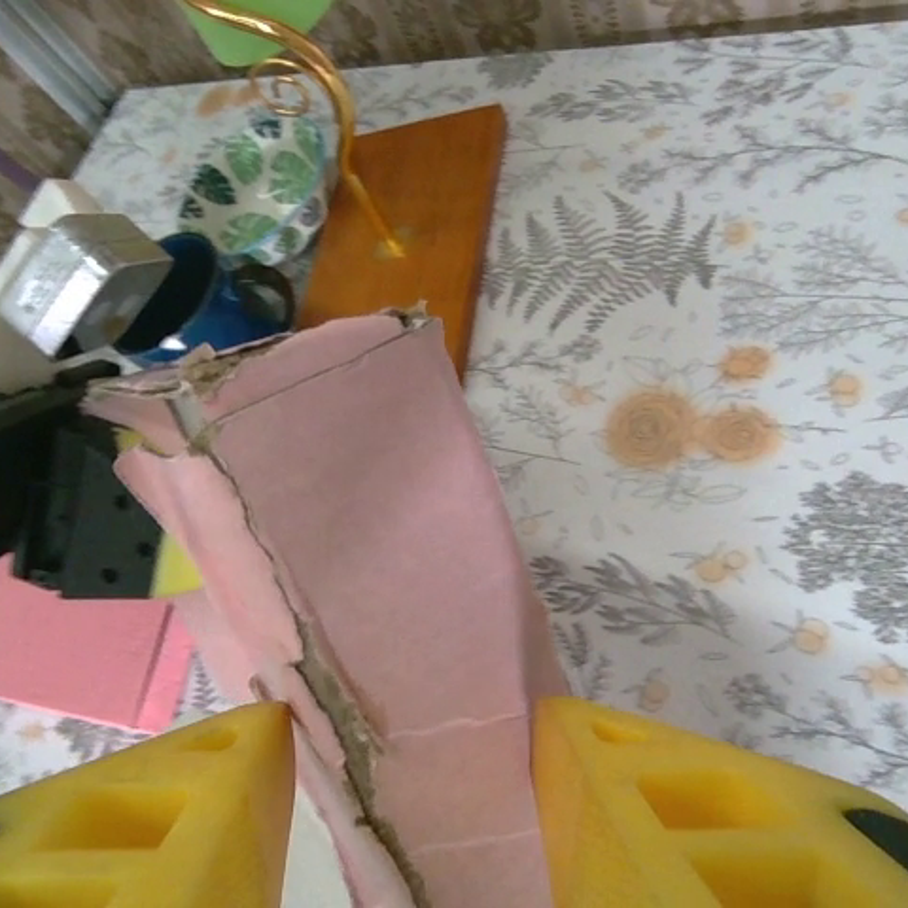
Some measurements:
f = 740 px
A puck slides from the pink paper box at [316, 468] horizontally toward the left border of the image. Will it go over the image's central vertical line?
No
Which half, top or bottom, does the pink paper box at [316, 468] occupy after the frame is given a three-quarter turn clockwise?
Bottom
